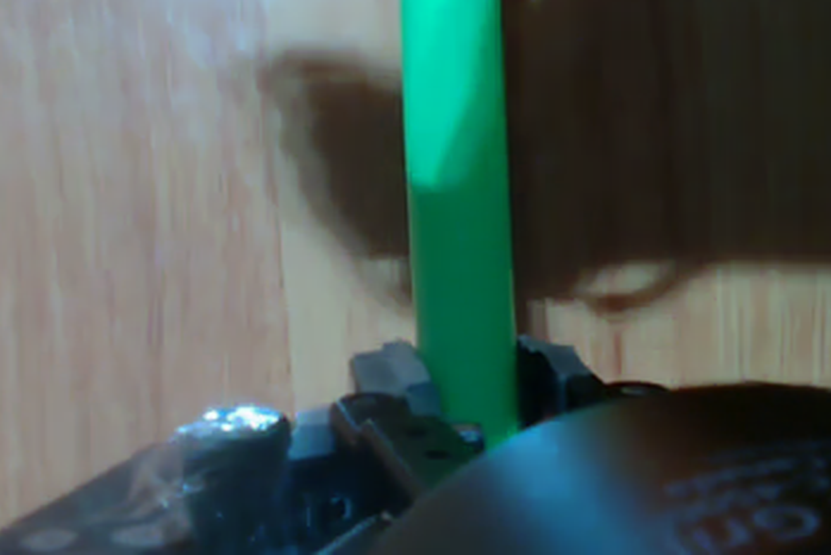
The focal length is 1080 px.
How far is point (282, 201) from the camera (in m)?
0.265
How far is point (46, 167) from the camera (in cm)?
27.0
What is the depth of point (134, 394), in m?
0.289
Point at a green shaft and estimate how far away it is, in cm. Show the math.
Pixel: (453, 27)
Edge pixels: (411, 209), (508, 205)
Size in the image = sqrt((508 - 411)^2 + (209 - 205)^2) = 97 px
True size ≈ 1.6 cm
Distance = focal length * true size / size in the image = 1080 * 1.6 / 97 = 17.8 cm
